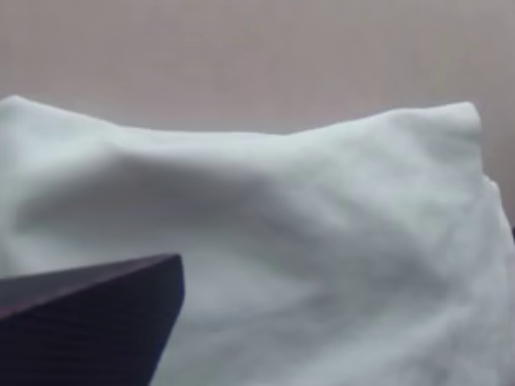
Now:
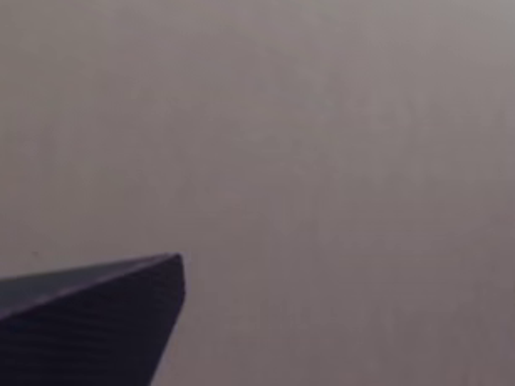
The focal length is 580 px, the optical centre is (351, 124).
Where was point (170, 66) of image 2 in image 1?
[98, 73]
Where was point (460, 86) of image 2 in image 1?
[420, 66]
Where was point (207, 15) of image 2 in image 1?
[136, 13]
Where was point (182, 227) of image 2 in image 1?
[122, 251]
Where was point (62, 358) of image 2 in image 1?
on the gripper
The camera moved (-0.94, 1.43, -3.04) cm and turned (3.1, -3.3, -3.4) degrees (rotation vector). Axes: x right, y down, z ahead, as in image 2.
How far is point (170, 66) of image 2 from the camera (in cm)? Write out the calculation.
Same point in image 1: (98, 73)
Lens distortion: too large to triangulate
Depth by eye ≈ 30.8 cm
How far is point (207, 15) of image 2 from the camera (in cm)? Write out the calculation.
Same point in image 1: (136, 13)
Lens distortion: too large to triangulate
Depth by eye ≈ 33.3 cm
